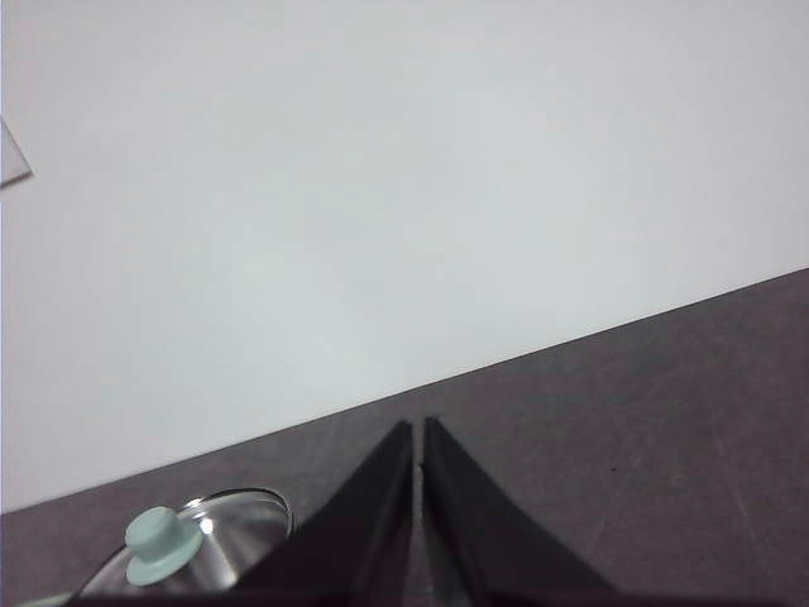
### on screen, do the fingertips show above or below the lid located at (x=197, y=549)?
above

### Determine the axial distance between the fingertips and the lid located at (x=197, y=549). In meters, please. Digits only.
0.172

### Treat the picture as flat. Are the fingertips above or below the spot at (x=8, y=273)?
below

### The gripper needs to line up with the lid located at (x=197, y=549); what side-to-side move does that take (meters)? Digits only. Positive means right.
-0.135

